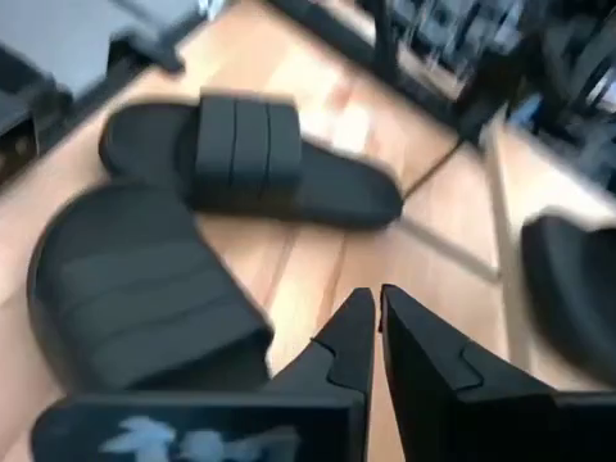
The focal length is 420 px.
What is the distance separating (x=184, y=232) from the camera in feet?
0.831

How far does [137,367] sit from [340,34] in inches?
19.45

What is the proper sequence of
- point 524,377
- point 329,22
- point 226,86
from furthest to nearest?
point 329,22 > point 226,86 > point 524,377

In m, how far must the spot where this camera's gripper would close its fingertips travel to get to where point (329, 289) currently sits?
0.227

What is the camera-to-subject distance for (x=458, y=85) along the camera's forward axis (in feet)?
2.154

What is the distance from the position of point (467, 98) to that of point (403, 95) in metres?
0.098

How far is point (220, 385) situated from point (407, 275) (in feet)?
0.728

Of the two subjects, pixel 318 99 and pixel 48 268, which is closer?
pixel 48 268

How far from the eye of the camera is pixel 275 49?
487 mm

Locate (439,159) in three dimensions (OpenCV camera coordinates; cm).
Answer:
(17.5, -9.4, 53.8)

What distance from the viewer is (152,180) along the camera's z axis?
0.288 m

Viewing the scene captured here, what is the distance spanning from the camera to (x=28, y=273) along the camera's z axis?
22.6 cm

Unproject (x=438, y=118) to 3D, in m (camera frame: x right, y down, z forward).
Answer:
(0.191, -0.164, 0.593)

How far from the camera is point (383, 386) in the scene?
309 millimetres

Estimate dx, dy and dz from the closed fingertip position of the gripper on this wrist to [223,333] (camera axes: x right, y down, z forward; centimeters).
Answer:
(-6.1, 3.4, 10.9)

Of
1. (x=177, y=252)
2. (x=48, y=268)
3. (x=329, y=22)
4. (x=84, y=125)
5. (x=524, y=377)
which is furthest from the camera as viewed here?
(x=329, y=22)

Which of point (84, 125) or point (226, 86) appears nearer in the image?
point (84, 125)

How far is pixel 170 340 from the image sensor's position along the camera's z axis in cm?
20.2

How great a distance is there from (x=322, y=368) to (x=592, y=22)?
0.419m

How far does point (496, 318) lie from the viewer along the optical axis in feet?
1.359

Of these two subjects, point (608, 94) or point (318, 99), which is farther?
point (318, 99)

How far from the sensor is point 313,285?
328 mm

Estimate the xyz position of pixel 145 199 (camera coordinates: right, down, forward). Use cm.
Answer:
(-10.1, -2.0, 26.7)

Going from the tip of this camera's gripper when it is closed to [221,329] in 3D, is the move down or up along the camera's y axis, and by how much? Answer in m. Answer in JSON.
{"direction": "down", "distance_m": 0.032}

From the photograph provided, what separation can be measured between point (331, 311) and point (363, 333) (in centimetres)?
25.2

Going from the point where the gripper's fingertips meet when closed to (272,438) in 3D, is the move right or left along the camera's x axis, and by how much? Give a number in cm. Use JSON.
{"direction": "left", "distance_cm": 2.1}

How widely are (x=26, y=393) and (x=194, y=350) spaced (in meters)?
0.085
